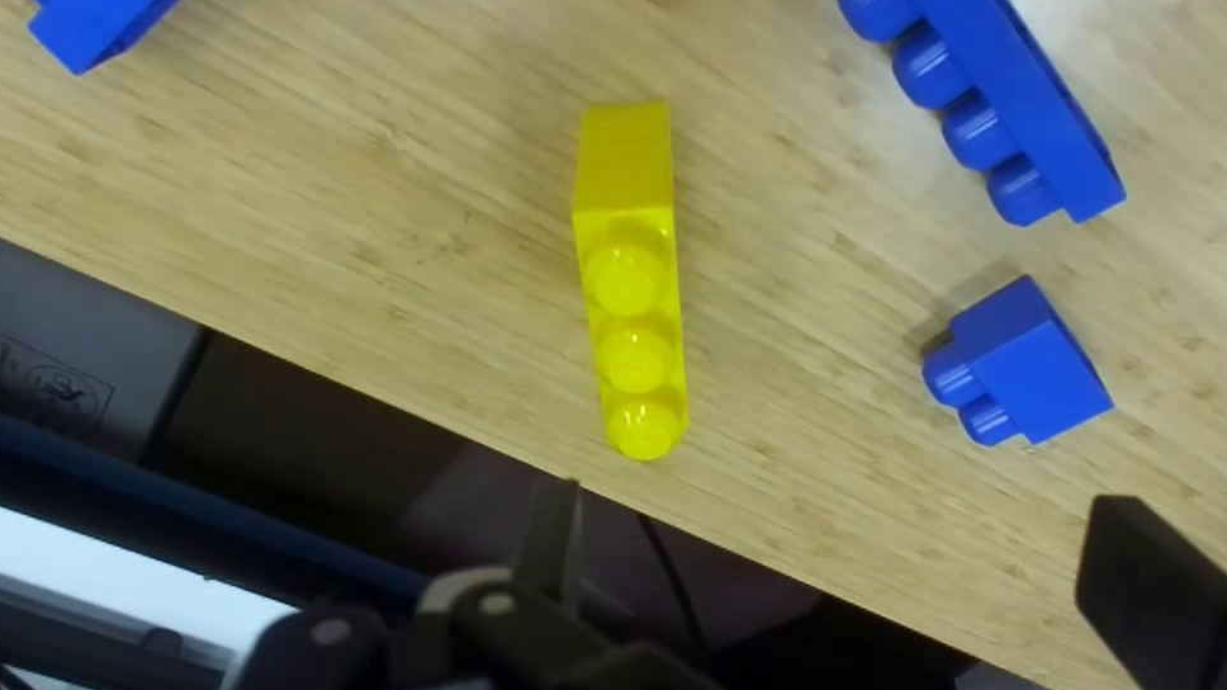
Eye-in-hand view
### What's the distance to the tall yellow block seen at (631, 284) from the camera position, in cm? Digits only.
27.6

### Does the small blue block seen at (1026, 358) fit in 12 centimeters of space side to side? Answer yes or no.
yes

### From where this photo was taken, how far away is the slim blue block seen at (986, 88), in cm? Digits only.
29.7

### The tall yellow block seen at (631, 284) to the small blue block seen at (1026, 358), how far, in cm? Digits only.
18.8

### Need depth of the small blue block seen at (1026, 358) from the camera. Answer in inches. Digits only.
14.9

